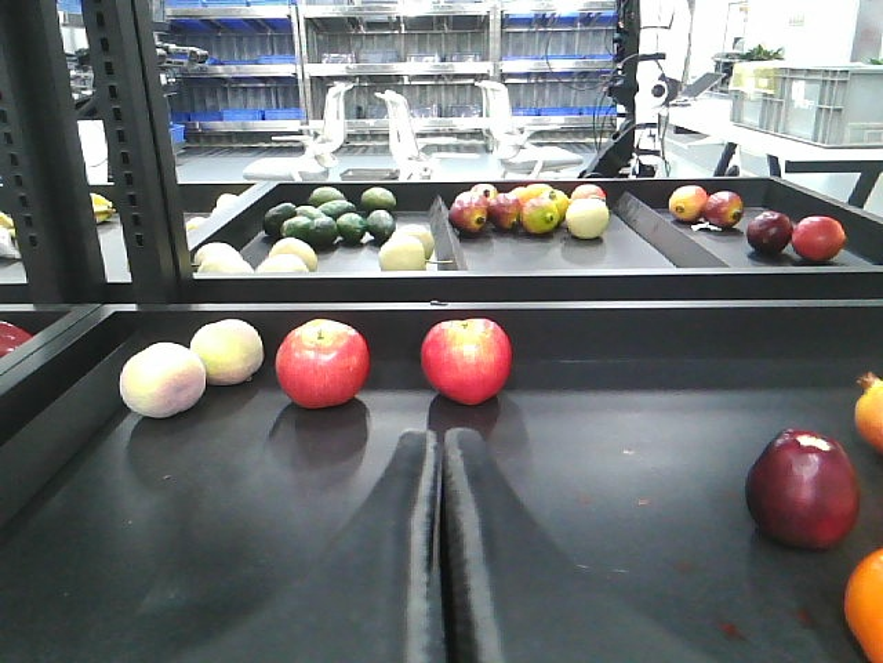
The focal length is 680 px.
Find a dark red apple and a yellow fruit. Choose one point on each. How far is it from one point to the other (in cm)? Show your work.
Dark red apple: at (802, 484), depth: about 49.2 cm
Yellow fruit: at (160, 379), depth: about 68.3 cm
Offset across the image: about 53.8 cm
Depth offset = 68.3 - 49.2 = 19.1 cm
Distance = sqrt(offset across the image^2 + depth offset^2) = sqrt(53.8^2 + 19.1^2) = 57.1 cm
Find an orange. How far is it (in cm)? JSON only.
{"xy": [862, 601], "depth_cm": 41.4}
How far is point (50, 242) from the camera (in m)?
0.84
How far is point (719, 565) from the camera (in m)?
0.50
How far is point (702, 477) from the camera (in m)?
0.61
